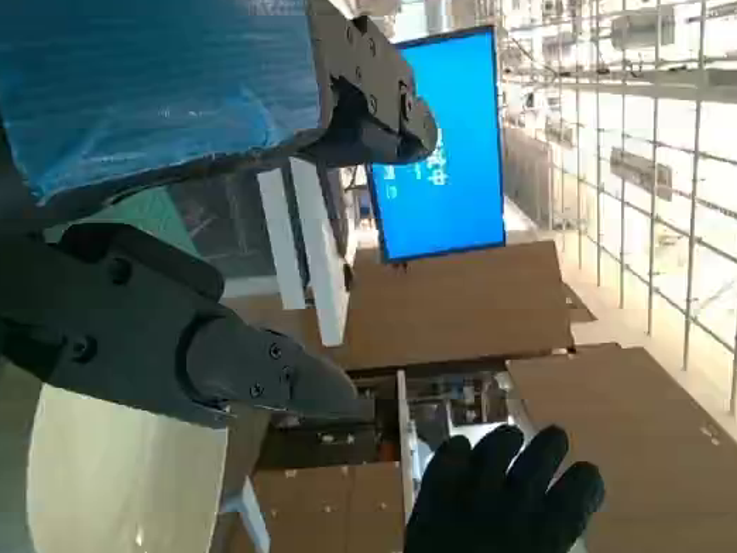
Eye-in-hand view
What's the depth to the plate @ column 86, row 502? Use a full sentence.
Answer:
The camera is separated from the plate @ column 86, row 502 by 0.35 m.
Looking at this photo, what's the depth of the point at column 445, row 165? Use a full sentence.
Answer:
The point at column 445, row 165 is at a depth of 1.59 m.
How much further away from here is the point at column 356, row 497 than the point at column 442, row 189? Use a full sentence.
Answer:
The depth of the point at column 356, row 497 exceeds that of the point at column 442, row 189 by 1.14 m.
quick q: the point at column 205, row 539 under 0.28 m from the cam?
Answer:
No
